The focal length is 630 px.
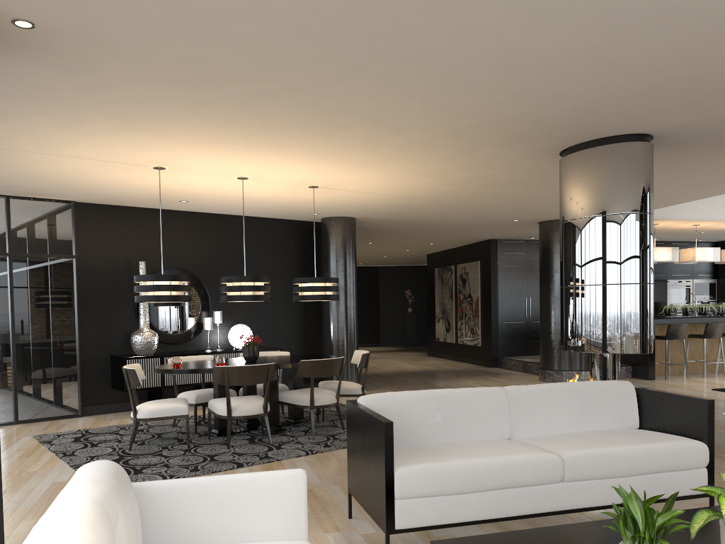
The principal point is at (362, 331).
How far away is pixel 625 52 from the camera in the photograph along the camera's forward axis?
3522 mm

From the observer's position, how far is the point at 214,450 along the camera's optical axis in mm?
5839

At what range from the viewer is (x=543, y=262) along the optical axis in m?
10.6

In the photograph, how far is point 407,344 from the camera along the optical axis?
20.9 metres

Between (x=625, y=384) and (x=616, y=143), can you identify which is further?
(x=616, y=143)

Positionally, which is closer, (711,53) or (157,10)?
(157,10)

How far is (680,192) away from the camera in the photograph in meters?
8.05

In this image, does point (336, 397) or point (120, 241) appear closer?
point (336, 397)

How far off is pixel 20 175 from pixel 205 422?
3.26 m

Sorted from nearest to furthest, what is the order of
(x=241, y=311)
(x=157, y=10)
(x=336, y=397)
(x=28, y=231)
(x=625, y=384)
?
(x=157, y=10) → (x=625, y=384) → (x=336, y=397) → (x=28, y=231) → (x=241, y=311)

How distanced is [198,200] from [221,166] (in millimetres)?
1952

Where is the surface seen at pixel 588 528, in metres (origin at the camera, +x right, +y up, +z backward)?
(0.98, -0.85, -2.70)

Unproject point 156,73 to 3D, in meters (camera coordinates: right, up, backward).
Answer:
(-1.22, 1.53, -3.71)

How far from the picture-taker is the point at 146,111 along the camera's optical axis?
174 inches

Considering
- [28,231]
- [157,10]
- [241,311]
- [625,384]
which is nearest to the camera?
[157,10]

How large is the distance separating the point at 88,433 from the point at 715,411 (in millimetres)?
7256

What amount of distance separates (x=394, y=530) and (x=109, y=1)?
9.35 feet

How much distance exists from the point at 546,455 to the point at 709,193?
6398 mm

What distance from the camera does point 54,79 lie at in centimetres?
378

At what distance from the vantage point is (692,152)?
5922 millimetres

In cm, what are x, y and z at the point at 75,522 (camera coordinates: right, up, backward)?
(-66, -44, -143)

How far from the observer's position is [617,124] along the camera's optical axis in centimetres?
494

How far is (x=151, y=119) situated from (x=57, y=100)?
0.65 m
